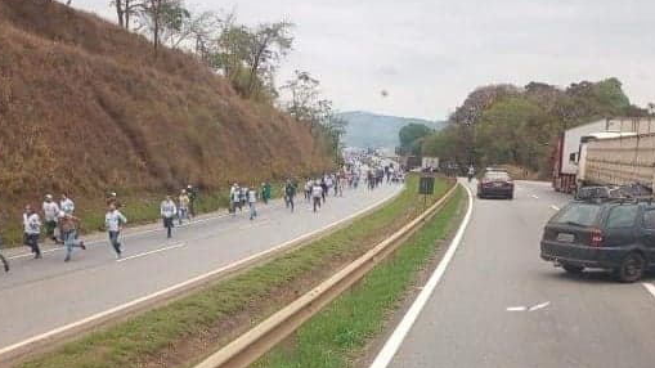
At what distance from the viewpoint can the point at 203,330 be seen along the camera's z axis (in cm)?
1070

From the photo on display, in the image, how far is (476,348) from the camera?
335 inches

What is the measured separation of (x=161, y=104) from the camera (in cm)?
4606

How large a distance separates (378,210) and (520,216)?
34.1 feet

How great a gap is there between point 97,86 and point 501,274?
3011 centimetres

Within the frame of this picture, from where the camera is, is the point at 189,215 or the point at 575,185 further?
the point at 575,185

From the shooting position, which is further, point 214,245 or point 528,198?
point 528,198

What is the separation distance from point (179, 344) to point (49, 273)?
880 cm

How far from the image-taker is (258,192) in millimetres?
56725

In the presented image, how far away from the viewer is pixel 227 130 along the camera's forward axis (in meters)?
58.2

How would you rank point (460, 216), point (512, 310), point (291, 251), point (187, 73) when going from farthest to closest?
point (187, 73)
point (460, 216)
point (291, 251)
point (512, 310)

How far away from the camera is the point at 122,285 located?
15.2 m

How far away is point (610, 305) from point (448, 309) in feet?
8.00

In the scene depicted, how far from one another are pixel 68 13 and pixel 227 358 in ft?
156

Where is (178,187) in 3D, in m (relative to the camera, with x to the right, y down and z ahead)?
(-7.92, 0.17, 41.30)

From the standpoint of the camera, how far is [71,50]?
39915 millimetres

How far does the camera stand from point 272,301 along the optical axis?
12.9m

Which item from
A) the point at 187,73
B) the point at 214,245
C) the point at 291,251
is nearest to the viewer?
the point at 291,251

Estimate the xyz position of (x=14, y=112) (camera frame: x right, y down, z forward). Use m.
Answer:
(-12.61, -2.88, 31.22)

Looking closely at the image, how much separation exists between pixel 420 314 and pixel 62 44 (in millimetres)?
35010

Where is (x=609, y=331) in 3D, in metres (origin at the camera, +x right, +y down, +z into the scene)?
(3.39, 1.77, 9.50)

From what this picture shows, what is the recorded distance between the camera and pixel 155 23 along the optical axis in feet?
179

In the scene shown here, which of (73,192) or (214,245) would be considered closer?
(214,245)
